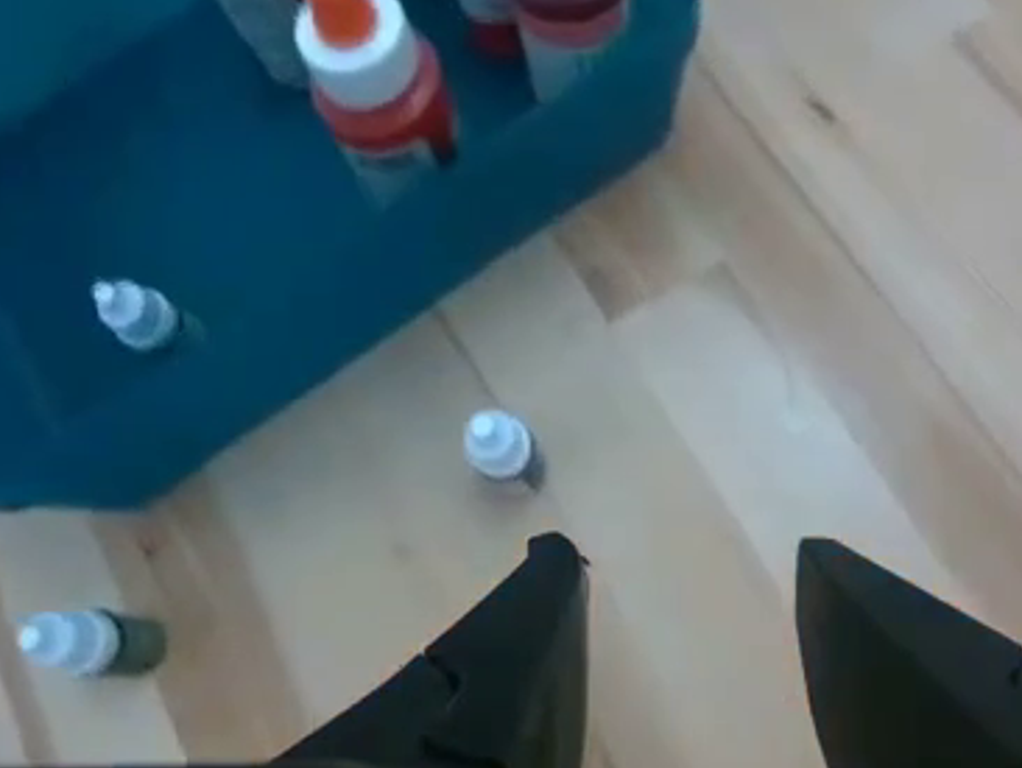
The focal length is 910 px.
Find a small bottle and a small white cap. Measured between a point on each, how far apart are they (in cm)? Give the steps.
Small bottle: pixel (587, 29), depth ≈ 24.9 cm
Small white cap: pixel (364, 74), depth ≈ 21.7 cm
Offset in the image plane ≈ 5.8 cm
Depth offset = 24.9 - 21.7 = 3.2 cm
Distance = √(offset in the image plane² + depth offset²) = √(5.8² + 3.2²) = 6.6 cm
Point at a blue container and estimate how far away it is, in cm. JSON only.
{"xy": [23, 129], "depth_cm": 33.8}
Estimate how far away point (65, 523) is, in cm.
29.2
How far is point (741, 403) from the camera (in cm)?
28.3
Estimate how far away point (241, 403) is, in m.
0.27
